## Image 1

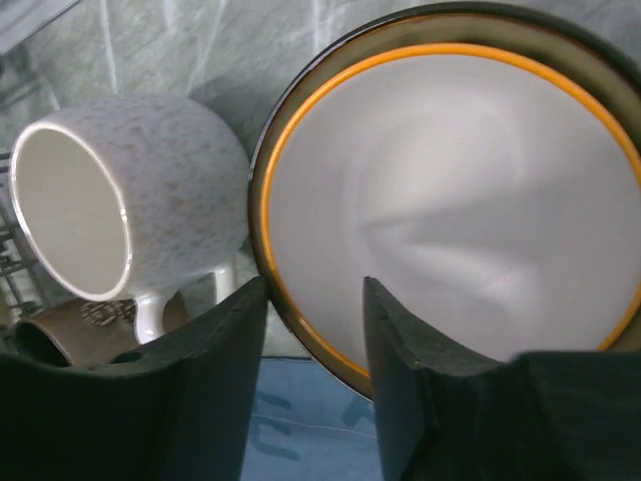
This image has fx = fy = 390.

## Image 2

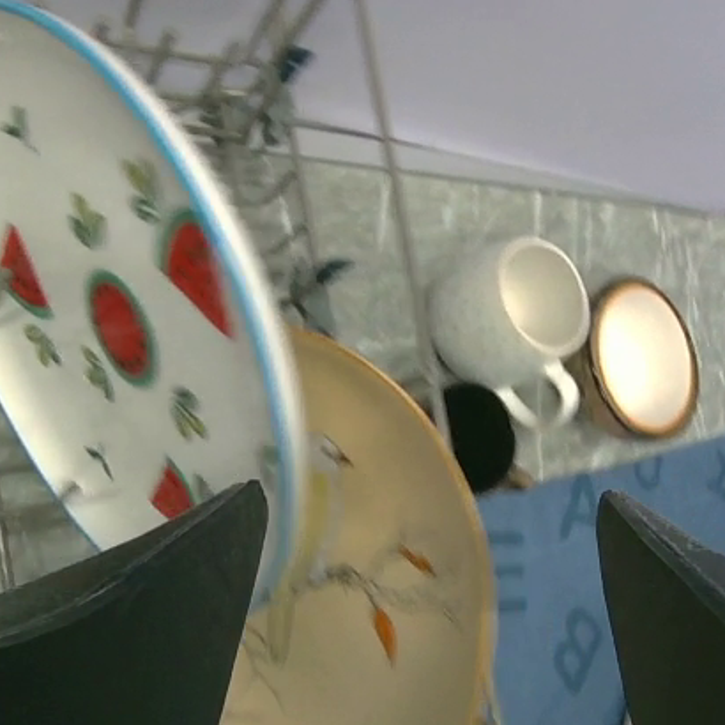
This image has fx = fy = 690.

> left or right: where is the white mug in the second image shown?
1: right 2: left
1
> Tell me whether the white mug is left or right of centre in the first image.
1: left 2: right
1
